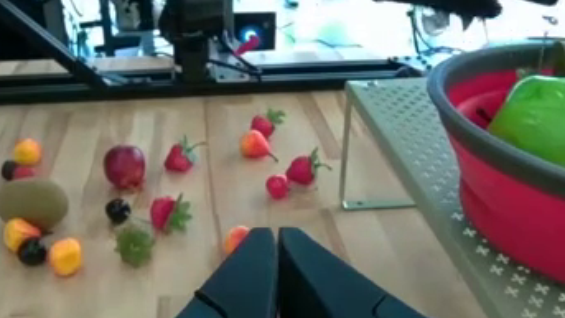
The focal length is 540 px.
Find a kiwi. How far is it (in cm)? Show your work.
Location: (32, 198)
Edge pixels: (28, 220), (38, 178)
Apparent size = sqrt((38 - 28)**2 + (220 - 178)**2) = 43 px
Real size ~ 4.2 cm
Distance from the camera = focal length * real size / apparent size = 540 * 4.2 / 43 = 52.7 cm
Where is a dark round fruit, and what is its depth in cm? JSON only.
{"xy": [119, 210], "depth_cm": 53.3}
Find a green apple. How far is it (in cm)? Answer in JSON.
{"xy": [559, 119], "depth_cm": 27.2}
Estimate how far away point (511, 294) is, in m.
0.27
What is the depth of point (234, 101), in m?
0.79
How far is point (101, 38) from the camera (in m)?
2.88
